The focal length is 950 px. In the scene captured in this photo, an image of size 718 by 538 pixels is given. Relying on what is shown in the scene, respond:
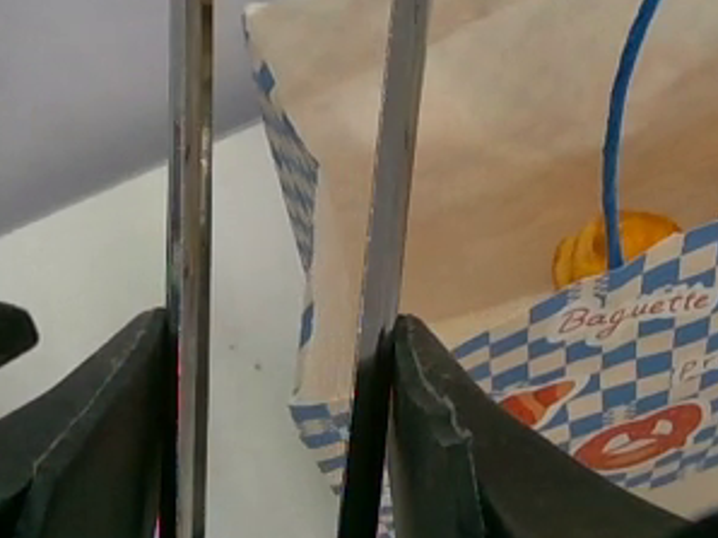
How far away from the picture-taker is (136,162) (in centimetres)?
73.0

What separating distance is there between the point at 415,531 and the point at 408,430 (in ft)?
0.04

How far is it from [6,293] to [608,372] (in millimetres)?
470

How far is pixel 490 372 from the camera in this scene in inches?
11.14

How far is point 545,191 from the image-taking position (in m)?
0.47

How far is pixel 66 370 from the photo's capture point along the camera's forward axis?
1.977 feet

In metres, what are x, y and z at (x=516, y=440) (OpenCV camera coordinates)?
(0.016, 0.017, 0.096)

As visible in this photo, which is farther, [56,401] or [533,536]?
[56,401]

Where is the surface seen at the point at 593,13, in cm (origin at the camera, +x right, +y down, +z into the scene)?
(10.1, -11.0, 40.5)

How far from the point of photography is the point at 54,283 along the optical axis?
64.5cm

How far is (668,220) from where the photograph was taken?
0.51 meters

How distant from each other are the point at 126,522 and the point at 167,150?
652 millimetres

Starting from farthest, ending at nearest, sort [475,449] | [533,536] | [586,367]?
1. [586,367]
2. [475,449]
3. [533,536]

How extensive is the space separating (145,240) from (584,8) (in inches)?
14.20

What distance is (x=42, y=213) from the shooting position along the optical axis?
0.72 m

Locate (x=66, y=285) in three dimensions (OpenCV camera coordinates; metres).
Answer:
(-0.201, 0.011, 0.642)

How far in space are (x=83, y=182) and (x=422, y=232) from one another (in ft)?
1.18

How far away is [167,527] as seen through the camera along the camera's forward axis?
0.13 metres

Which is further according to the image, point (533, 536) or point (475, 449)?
point (475, 449)

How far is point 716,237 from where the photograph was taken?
27.2 centimetres

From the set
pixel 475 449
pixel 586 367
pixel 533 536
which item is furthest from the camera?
pixel 586 367

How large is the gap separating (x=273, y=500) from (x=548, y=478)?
0.46 meters
